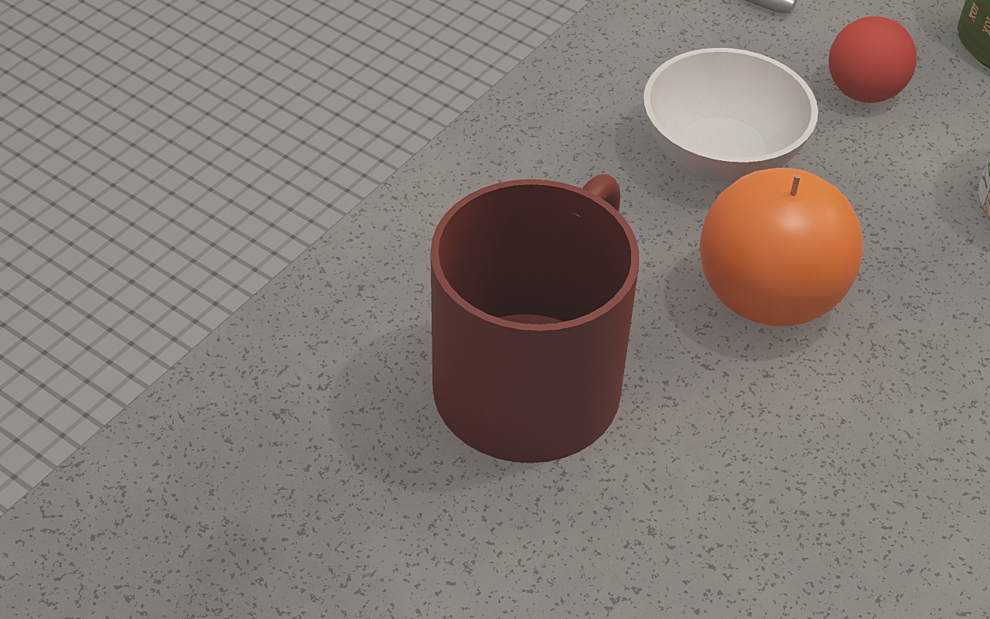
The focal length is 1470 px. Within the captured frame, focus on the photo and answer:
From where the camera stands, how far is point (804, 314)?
619 mm

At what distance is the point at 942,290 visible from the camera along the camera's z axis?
66.5cm

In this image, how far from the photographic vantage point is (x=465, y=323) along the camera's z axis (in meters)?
0.547

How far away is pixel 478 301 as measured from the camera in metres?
0.628

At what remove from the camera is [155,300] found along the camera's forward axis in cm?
156.6

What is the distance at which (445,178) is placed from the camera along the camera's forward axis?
706 mm

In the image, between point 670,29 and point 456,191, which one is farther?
point 670,29

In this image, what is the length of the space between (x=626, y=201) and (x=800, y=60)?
0.475ft

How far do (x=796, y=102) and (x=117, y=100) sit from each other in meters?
1.230

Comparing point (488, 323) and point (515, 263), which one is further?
point (515, 263)

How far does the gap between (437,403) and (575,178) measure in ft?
0.506

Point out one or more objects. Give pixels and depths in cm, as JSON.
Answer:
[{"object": "bowl", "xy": [728, 112], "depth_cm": 73.3}]

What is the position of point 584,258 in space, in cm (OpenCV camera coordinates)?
(3.7, -2.1, 60.7)

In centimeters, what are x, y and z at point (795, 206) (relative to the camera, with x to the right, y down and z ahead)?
(12.4, -4.3, 60.8)

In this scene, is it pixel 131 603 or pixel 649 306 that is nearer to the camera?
pixel 131 603

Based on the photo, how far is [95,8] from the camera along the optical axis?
189.4 cm

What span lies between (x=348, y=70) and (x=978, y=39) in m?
1.159

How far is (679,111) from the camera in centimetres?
72.8
